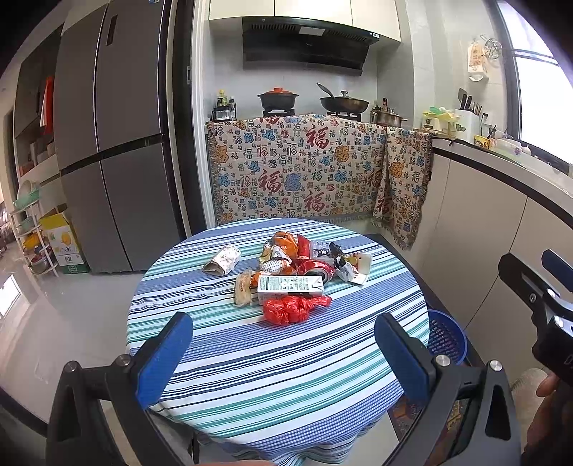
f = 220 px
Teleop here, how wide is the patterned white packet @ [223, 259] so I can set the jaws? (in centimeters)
The width of the patterned white packet @ [223, 259] is 4.8 centimeters.
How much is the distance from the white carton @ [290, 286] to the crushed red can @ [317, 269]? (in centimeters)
Measured in 3D, the distance from the white carton @ [290, 286] to the crushed red can @ [317, 269] is 7.3 centimeters.
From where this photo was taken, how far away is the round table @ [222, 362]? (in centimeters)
Measured from the camera, the round table @ [222, 362] is 29.4 centimeters away.
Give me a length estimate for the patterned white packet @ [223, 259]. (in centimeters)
Lengthwise, the patterned white packet @ [223, 259] comes in at around 8.6 centimeters.
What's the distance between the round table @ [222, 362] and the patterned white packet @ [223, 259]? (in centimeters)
From the round table @ [222, 362] to the patterned white packet @ [223, 259] it is 22.9 centimeters.
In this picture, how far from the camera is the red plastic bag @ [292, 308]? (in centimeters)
The camera depth at the red plastic bag @ [292, 308] is 35.3 centimeters.
